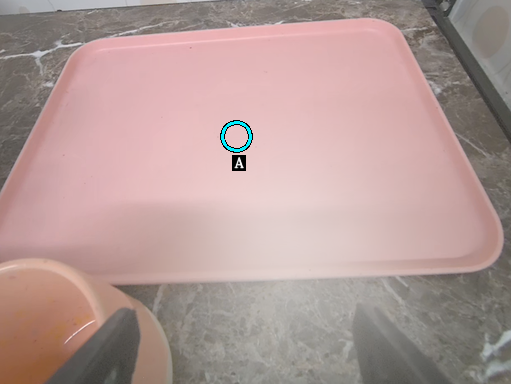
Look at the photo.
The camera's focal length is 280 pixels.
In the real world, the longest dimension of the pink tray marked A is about 15.0 in.
